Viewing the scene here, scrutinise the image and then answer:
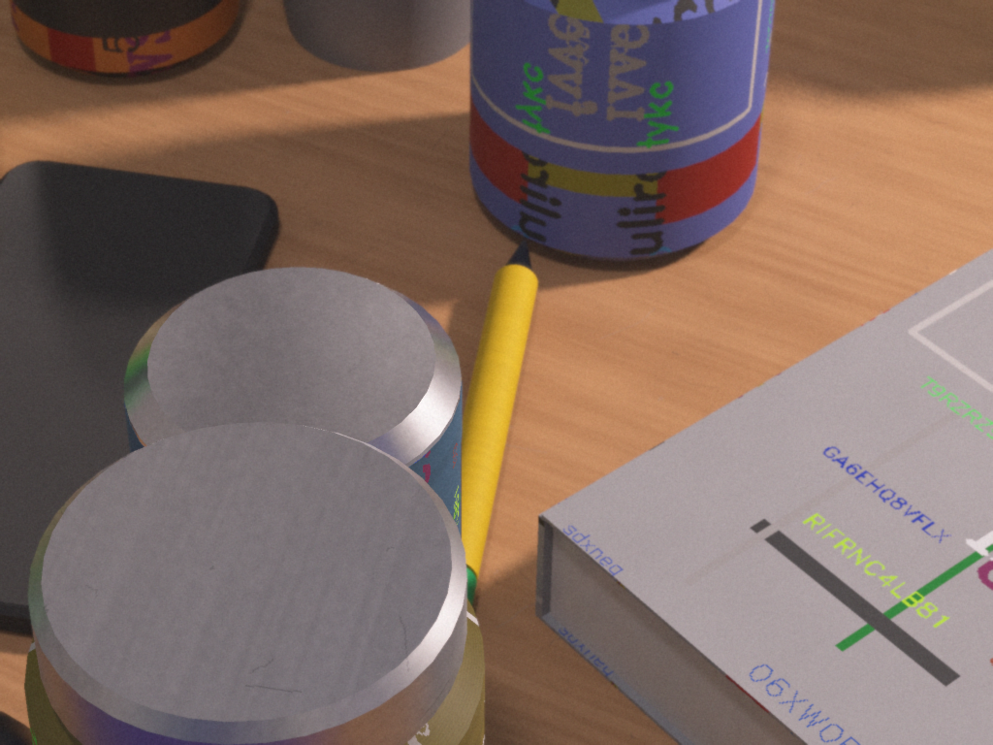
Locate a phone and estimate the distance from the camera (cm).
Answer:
(90, 319), 58.1 cm

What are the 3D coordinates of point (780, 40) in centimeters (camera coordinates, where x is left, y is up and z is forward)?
(-7.9, 9.3, 68.4)

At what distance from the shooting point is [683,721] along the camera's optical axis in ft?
1.63

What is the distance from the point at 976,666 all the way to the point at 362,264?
0.669 ft

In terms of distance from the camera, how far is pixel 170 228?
607 millimetres

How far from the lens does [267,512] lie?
0.33 meters

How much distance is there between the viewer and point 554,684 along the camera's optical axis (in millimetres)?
510

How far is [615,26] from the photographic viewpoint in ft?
1.83

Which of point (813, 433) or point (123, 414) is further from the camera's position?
point (123, 414)

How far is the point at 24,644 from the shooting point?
1.694 feet

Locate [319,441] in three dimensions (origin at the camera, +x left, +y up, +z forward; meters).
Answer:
(0.025, -0.010, 0.344)

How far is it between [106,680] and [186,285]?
0.29 metres

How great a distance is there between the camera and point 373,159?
642 millimetres

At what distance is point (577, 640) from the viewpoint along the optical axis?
0.52m

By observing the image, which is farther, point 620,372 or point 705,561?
point 620,372

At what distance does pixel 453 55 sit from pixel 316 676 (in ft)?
1.27

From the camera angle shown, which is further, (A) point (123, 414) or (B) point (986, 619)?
(A) point (123, 414)
